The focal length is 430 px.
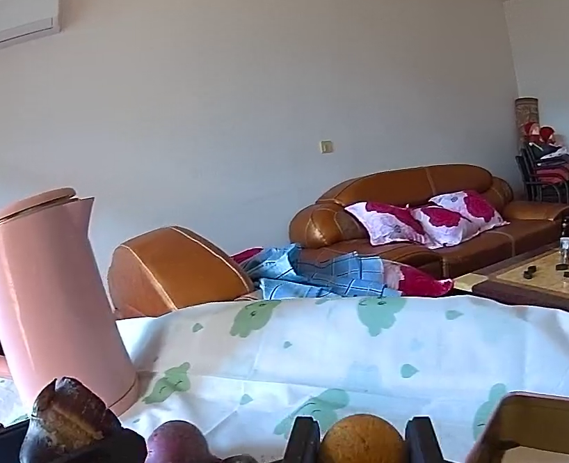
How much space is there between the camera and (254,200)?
2801 mm

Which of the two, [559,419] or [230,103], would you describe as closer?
[559,419]

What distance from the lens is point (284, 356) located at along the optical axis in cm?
37.8

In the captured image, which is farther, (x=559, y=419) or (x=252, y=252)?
(x=252, y=252)

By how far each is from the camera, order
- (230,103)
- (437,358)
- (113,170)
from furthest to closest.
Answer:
(230,103) > (113,170) > (437,358)

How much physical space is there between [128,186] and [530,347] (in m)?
2.476

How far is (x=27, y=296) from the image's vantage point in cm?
34.5

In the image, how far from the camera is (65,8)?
2.191 metres

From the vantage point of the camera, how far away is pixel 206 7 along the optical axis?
2.603 m

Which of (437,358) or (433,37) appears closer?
(437,358)

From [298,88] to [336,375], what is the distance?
111.40 inches

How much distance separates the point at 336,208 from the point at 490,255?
1003 millimetres

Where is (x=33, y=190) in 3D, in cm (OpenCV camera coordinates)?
(-146.7, -30.9, 218.9)

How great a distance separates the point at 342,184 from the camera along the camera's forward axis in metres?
2.980

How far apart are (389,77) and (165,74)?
176.5 cm

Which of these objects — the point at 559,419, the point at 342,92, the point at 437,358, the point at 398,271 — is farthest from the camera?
the point at 342,92

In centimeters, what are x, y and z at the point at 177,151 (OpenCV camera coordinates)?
(-67.0, -50.9, 257.6)

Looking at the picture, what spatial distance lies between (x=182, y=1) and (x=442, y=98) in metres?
2.316

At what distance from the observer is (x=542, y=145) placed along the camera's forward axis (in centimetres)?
354.3

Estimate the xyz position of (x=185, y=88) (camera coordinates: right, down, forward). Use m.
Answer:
(-0.646, -0.920, 2.581)

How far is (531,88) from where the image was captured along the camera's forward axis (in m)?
3.904

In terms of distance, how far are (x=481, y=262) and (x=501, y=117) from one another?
7.588 ft

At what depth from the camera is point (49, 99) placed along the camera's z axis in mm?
2209
